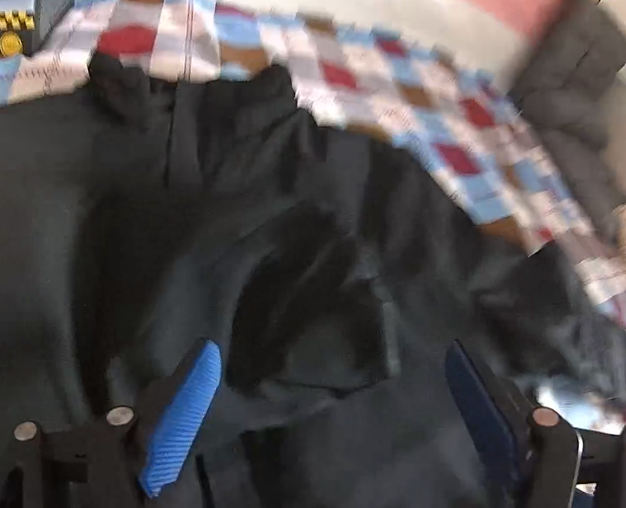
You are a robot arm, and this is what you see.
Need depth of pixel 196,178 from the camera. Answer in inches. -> 9.3 in.
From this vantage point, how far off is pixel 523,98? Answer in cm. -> 75.3 cm.
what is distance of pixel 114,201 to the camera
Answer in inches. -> 7.8 in.
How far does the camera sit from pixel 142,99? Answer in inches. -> 9.0 in.
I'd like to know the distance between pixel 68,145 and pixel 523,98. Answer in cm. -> 95.6 cm.
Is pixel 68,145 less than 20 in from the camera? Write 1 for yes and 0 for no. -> 1
